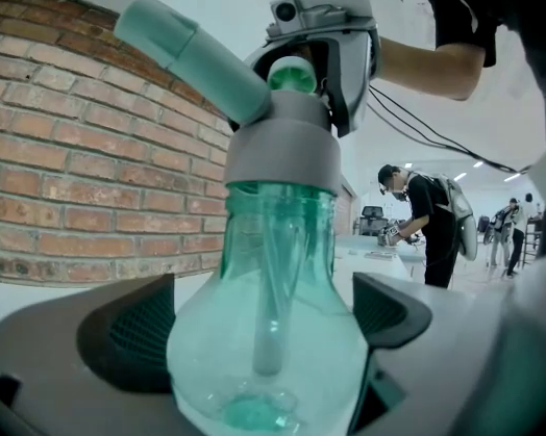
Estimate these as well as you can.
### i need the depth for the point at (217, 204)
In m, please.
0.50 m

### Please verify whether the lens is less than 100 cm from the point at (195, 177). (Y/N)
Y

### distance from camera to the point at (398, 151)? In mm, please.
2302 mm

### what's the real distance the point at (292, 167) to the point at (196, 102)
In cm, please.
53 cm

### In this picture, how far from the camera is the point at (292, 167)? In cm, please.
6 cm

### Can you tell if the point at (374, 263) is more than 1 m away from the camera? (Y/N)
N

